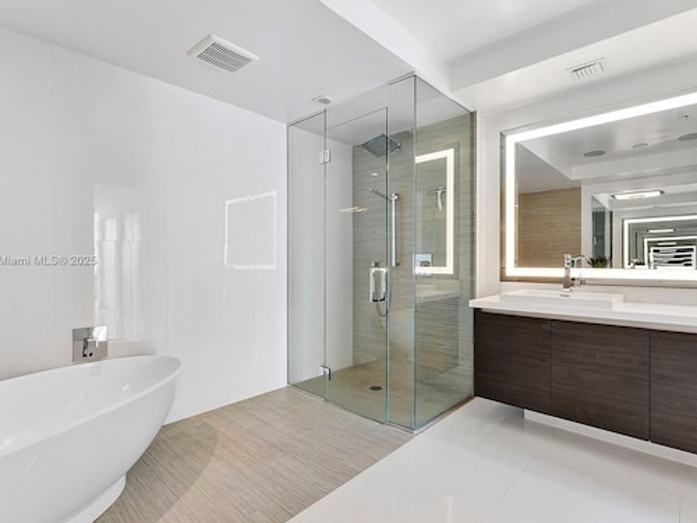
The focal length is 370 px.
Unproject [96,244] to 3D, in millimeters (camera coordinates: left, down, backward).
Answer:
(1606, -106, -2430)

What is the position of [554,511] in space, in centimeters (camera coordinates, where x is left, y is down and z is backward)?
(-97, 117, -168)

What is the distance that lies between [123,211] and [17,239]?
561 mm

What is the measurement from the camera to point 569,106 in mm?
2604

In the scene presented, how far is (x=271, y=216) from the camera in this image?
3.36 meters

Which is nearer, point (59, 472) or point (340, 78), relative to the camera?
point (59, 472)

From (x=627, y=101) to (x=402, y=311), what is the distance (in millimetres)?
2070

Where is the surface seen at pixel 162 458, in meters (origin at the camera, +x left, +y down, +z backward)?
(1.11, 1.18, -2.25)

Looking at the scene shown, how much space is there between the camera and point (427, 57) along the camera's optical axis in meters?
2.49

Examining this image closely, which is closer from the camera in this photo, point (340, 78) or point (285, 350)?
point (340, 78)

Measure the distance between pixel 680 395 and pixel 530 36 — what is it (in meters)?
2.23

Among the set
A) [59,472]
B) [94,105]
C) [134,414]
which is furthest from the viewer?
[94,105]

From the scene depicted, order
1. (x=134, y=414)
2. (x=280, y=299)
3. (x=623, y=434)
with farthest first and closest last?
(x=280, y=299) > (x=623, y=434) > (x=134, y=414)

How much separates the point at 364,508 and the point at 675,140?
2.82 metres

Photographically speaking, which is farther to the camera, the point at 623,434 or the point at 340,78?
the point at 340,78

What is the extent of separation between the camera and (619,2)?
1921 millimetres

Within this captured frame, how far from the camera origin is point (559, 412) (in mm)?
2285

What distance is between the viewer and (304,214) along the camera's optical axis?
3392 millimetres

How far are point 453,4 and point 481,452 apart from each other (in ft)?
8.66

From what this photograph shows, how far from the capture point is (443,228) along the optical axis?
9.27ft

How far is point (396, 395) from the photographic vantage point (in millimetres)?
2714

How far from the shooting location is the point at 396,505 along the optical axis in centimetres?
176

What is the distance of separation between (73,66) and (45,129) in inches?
17.2
